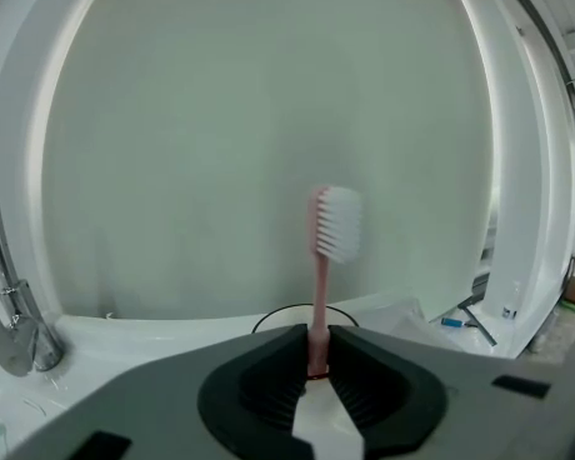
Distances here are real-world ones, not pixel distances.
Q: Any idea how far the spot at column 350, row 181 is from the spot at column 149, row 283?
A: Around 48.0 cm.
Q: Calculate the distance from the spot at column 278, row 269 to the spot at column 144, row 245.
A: About 27.6 cm apart.
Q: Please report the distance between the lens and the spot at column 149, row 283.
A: It's about 34.9 cm away.
